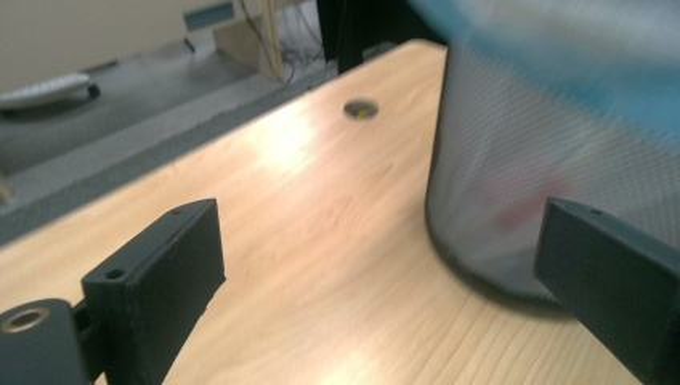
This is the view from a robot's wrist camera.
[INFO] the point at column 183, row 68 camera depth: 74.6 inches
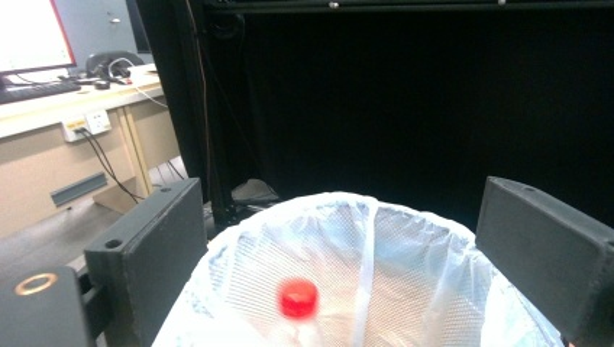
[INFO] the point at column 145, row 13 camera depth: 44.3 inches
